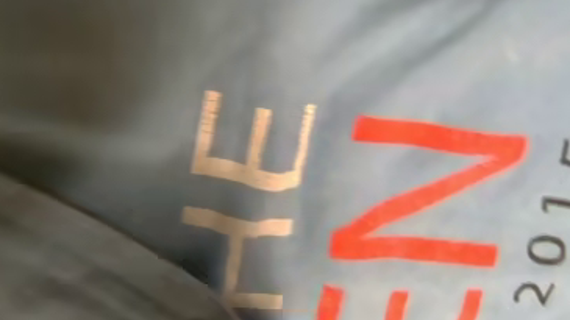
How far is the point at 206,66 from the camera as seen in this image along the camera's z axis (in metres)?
0.124

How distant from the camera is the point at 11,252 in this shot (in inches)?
4.63

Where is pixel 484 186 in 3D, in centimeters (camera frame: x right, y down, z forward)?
(5.9, 0.8, 15.3)

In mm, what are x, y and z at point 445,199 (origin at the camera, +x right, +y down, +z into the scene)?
(47, 11, 151)

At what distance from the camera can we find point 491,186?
153mm

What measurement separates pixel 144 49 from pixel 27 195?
0.150ft

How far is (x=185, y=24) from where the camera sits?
0.119 m

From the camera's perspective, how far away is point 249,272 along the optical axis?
0.475 feet

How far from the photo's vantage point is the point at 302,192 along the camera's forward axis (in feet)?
0.460

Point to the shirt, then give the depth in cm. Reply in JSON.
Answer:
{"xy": [508, 11], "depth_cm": 13.6}

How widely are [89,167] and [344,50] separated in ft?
0.232

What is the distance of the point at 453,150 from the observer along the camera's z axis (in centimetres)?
14.6

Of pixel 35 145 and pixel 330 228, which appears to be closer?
pixel 35 145

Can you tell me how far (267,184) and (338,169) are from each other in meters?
0.020

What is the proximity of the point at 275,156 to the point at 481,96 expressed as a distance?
0.196ft

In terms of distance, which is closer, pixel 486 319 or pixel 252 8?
pixel 252 8

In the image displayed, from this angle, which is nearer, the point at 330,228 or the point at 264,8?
the point at 264,8

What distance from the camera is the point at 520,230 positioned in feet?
0.530
